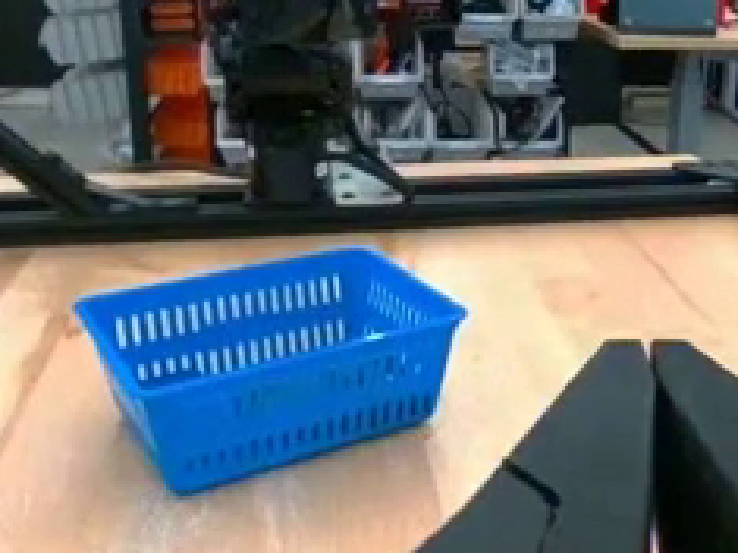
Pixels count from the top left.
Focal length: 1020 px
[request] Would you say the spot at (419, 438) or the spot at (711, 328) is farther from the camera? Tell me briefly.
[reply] Probably the spot at (711, 328).
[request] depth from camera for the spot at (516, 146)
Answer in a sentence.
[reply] It's about 229.4 cm away.
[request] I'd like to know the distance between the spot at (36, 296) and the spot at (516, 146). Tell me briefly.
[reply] Approximately 174.3 cm.
